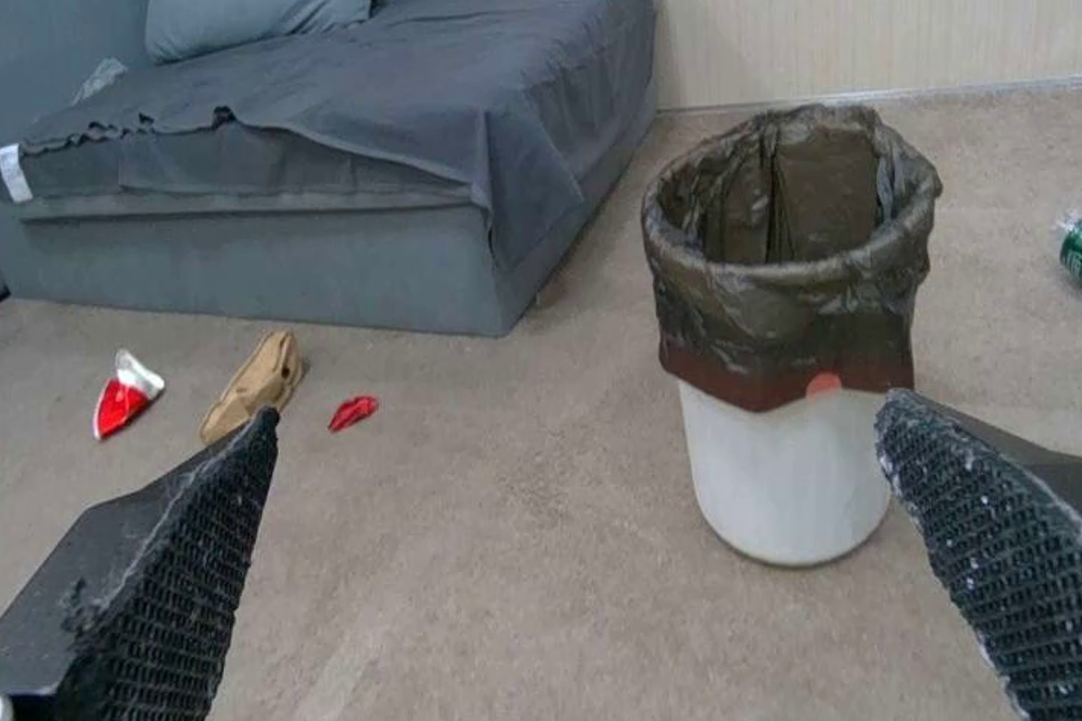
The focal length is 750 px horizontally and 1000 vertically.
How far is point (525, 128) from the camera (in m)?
0.956
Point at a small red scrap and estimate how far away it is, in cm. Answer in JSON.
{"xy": [355, 408], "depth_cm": 100.2}
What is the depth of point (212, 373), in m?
1.167
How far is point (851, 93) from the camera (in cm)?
138.9
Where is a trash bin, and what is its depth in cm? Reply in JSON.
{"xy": [787, 228], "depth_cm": 74.8}
